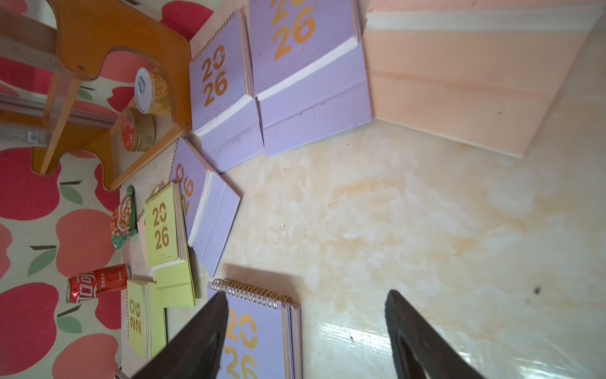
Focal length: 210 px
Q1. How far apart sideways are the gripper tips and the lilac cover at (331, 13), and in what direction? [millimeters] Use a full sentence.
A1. Taken left-right from the claw, the lilac cover at (331, 13) is located 26 millimeters to the right.

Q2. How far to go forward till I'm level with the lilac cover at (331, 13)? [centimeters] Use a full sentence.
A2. Looking down the gripper's axis, the fingertips are behind the lilac cover at (331, 13) by 21.4 centimeters.

